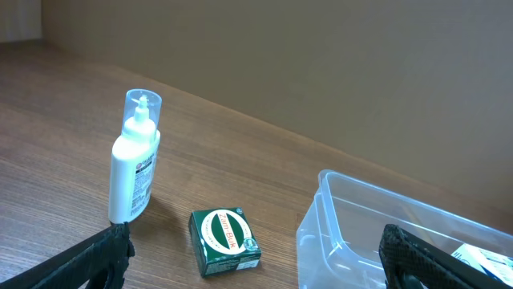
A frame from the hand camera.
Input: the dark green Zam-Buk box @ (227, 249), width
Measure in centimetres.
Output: 6.2 cm
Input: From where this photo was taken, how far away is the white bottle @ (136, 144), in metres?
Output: 0.230 m
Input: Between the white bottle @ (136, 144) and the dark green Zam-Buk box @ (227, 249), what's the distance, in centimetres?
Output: 13.2 cm
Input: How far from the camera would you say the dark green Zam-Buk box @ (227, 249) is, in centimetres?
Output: 25.9 cm
